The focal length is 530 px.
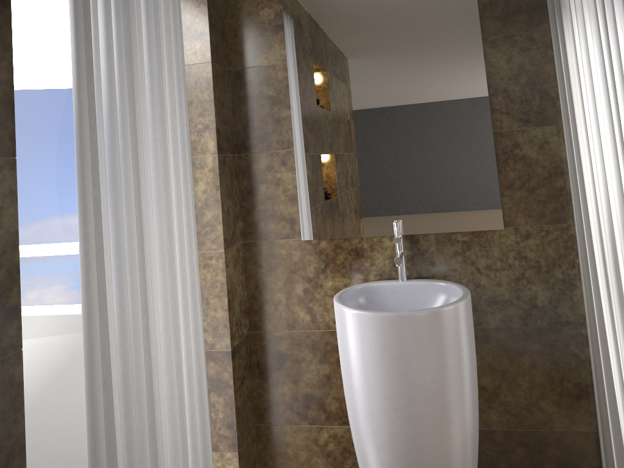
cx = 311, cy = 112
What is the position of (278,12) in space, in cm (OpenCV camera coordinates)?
(-14, -42, 219)

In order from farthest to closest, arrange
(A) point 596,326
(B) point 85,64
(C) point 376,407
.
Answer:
(A) point 596,326 → (C) point 376,407 → (B) point 85,64

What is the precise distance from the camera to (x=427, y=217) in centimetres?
200

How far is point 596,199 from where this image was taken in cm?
186

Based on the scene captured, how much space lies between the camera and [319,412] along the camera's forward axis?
2038 millimetres

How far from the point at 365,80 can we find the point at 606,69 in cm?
87

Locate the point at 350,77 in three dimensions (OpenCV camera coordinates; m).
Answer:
(0.15, -0.14, 2.10)

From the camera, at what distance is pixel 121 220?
4.07 feet

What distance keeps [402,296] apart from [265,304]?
55cm

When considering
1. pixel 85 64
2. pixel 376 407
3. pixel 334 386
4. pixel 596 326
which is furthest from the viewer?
pixel 334 386

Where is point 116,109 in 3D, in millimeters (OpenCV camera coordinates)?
(-472, -8, 1273)

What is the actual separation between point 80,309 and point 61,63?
0.94 metres

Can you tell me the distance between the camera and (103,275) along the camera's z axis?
3.78 feet

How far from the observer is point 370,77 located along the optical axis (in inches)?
82.0

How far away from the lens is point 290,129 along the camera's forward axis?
2.14 m

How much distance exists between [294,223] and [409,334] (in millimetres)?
692

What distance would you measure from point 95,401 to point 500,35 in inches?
67.9

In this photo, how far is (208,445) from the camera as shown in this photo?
1537mm

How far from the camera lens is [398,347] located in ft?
5.13

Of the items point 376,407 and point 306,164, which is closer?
point 376,407

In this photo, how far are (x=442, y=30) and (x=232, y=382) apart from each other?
5.01 feet

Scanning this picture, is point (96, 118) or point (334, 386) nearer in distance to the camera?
point (96, 118)

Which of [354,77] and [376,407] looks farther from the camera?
[354,77]
